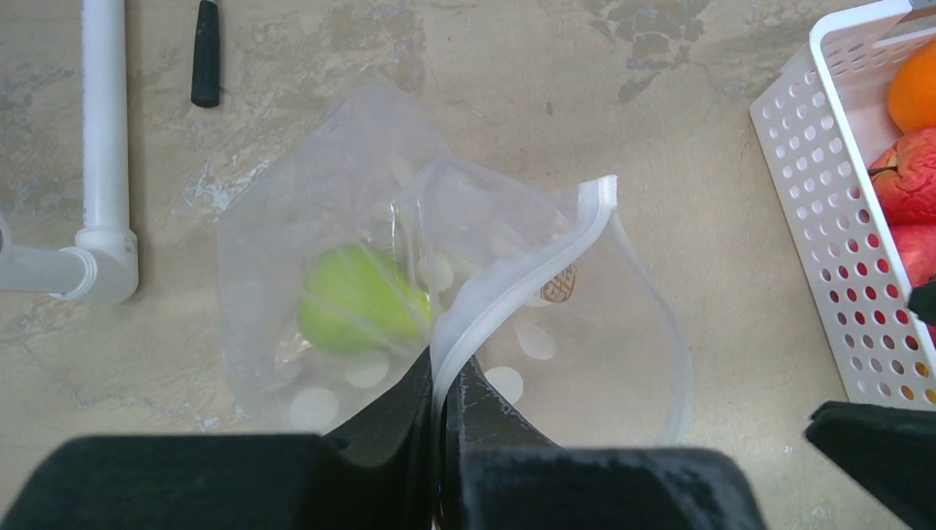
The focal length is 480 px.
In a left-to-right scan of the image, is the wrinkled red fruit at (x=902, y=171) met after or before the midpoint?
after
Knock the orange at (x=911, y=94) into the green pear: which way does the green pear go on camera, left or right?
left
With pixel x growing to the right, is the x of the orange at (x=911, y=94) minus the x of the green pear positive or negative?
positive
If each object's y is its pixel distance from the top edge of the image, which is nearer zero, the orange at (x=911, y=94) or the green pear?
the orange
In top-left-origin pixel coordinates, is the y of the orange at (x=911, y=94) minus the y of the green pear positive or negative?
negative
